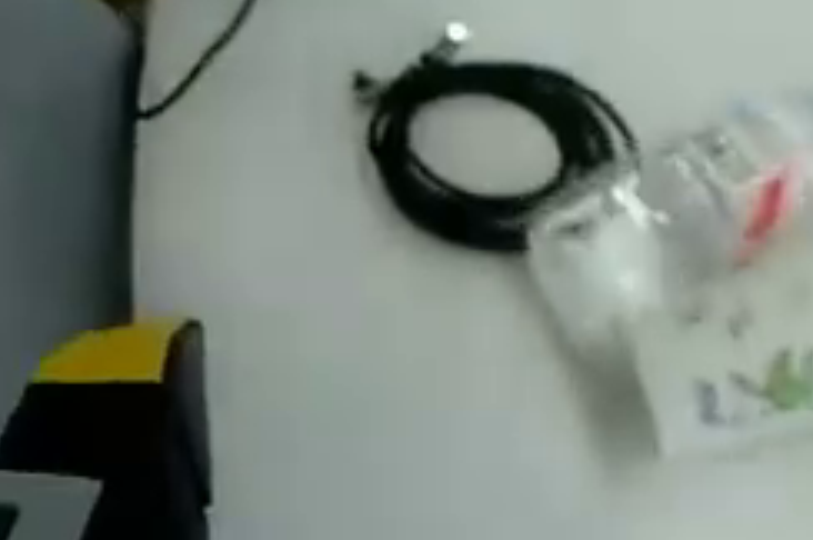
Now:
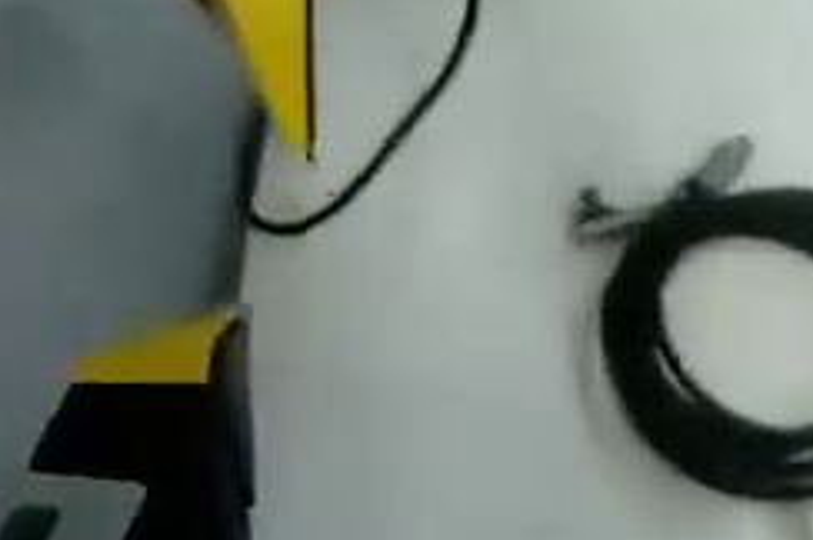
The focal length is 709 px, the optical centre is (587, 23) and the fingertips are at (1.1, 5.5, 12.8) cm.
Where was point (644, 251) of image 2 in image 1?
[393, 103]
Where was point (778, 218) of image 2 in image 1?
[488, 80]
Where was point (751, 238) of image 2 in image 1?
[470, 93]
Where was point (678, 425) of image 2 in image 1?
[431, 207]
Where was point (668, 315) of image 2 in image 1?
[415, 141]
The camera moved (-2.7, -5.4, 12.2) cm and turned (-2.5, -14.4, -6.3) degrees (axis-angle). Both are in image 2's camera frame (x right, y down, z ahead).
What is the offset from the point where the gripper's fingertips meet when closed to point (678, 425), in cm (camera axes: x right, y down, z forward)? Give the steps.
Match in image 1: (431, 207)
Lens distortion: too large to triangulate
Depth: about 17.0 cm
Right of the camera: about 2.5 cm
Down from the camera: about 11.0 cm
From the fingertips = (right, down, depth) - fingertips = (2.5, 11.0, 17.0) - (1.1, 5.5, 12.8) = (1.4, 5.5, 4.2) cm
Is that point where the fingertips would close? no
